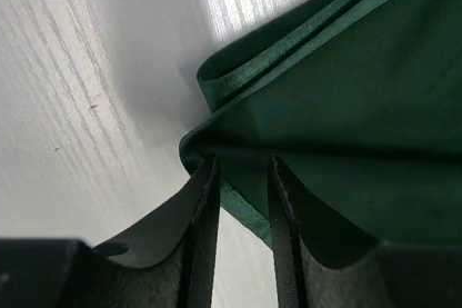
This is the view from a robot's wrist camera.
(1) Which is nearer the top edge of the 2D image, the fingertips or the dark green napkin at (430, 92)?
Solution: the dark green napkin at (430, 92)
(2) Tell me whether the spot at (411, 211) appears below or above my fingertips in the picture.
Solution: below
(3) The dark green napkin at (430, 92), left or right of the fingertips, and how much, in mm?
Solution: 75mm to the right
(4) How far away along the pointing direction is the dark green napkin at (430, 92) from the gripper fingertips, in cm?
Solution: 3.5cm
